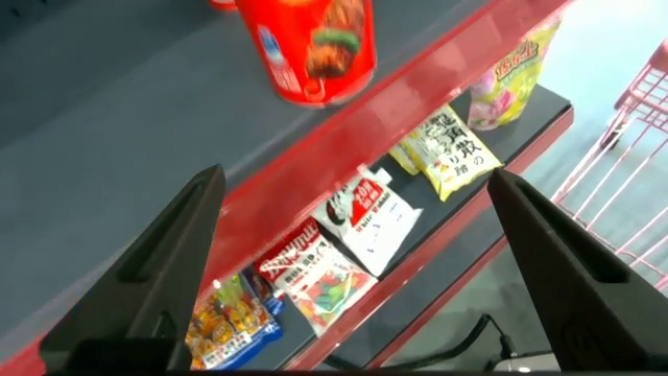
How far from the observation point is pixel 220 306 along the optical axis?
55.3 centimetres

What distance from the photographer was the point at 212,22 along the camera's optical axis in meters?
0.256

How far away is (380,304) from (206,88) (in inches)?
18.65

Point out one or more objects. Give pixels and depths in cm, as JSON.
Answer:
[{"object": "red can", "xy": [308, 47], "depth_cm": 16.0}]

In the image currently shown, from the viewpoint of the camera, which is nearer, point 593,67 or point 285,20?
point 285,20

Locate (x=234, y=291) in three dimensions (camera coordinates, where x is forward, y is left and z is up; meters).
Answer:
(0.564, 0.165, -0.157)

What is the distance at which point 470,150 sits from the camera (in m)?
0.628

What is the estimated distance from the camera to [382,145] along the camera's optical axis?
0.214m

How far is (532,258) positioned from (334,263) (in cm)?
47.4

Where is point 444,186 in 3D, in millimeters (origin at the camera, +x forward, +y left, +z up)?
(604, -194, 18)

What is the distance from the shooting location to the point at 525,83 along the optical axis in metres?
0.613

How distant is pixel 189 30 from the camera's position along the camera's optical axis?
0.257m

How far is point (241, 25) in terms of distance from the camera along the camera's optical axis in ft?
0.810

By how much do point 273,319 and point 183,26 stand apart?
0.438m

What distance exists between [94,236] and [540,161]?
51.26 inches

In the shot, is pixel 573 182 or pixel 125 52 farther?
pixel 573 182

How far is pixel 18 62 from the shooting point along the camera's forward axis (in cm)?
28.7

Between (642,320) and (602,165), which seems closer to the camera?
(642,320)
